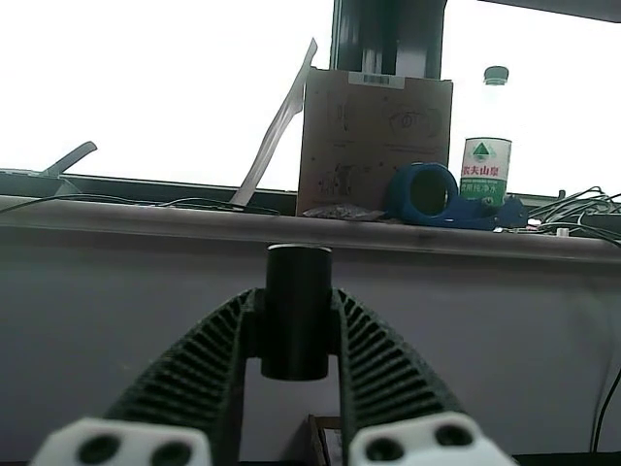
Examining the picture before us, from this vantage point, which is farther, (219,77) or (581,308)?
(219,77)

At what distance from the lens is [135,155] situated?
0.70 metres

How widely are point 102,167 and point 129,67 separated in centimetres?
16.2

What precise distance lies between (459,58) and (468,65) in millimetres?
19

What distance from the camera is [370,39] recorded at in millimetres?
703

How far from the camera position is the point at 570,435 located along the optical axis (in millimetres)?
536

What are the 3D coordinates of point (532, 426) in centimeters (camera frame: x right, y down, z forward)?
(27.0, 24.0, 52.9)

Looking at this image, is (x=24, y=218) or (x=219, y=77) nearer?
(x=24, y=218)

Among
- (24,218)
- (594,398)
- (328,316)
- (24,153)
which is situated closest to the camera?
(328,316)

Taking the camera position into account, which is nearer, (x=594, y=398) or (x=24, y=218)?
(x=24, y=218)

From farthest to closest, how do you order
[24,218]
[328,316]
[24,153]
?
1. [24,153]
2. [24,218]
3. [328,316]

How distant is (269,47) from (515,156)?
1.534ft

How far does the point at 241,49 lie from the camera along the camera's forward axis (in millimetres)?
716

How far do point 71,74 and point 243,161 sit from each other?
28.9 cm

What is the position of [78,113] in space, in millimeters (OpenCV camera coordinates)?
(-352, -175, 681)

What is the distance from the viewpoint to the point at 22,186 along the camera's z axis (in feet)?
1.57

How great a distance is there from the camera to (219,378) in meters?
0.10

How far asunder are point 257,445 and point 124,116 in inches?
20.35

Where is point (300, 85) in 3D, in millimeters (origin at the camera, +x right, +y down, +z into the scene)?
(-8, -170, 533)

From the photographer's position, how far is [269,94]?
0.73 m

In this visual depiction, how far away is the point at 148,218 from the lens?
0.46m

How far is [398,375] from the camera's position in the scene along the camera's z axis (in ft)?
0.31

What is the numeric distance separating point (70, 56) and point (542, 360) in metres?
0.78
